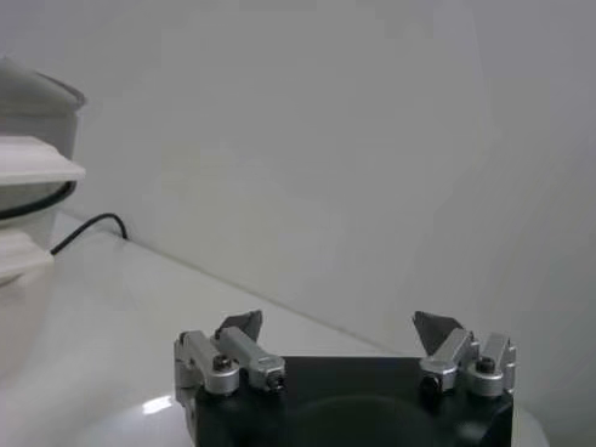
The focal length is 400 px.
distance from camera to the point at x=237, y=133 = 54 centimeters.
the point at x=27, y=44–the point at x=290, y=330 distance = 58 centimeters.
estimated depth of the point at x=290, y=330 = 51 centimeters.
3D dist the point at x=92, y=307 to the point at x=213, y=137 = 26 centimeters.
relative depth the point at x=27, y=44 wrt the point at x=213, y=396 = 48 centimeters.
